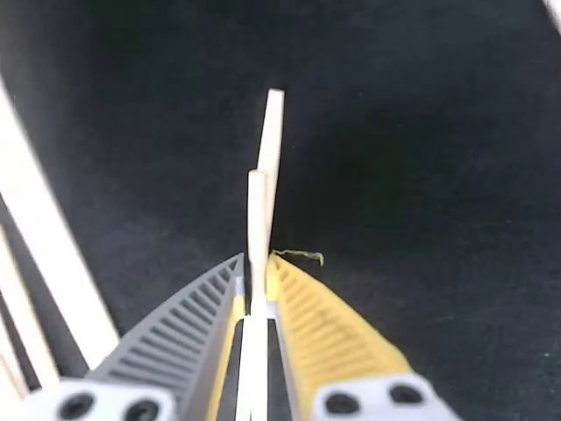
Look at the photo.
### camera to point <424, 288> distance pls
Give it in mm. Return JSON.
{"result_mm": 129}

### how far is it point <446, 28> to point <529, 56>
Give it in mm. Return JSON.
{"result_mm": 23}

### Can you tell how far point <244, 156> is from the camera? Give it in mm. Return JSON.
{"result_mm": 113}

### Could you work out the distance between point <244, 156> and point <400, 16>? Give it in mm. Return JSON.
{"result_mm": 53}

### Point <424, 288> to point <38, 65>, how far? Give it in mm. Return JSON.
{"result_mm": 130}

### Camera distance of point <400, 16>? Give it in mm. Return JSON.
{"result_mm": 97}

